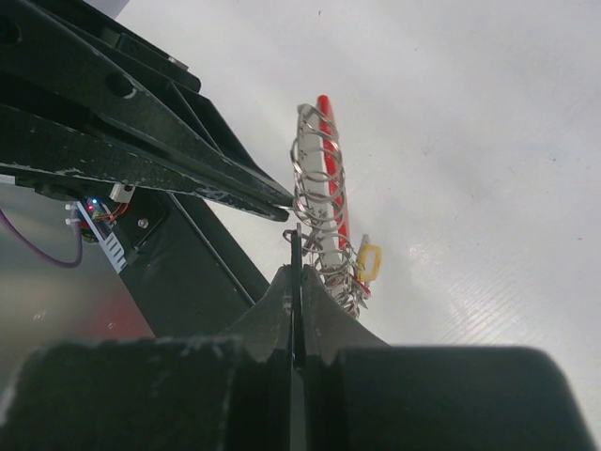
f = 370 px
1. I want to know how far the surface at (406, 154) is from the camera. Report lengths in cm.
39.5 centimeters
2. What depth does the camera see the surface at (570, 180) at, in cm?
34.0 centimeters
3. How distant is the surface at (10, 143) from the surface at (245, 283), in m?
0.338 meters
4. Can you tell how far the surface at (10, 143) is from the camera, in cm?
11.8 centimeters
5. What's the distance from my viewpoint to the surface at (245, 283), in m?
0.442 meters
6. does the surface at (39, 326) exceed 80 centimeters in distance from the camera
no
